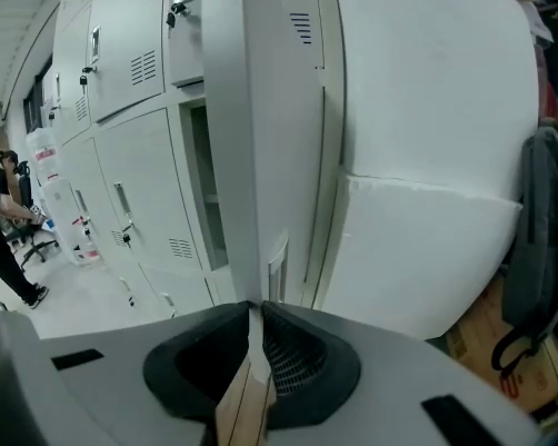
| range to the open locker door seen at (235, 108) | 7.4 cm |
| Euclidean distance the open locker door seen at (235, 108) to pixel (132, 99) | 38.7 cm |
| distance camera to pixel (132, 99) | 23.1 cm |
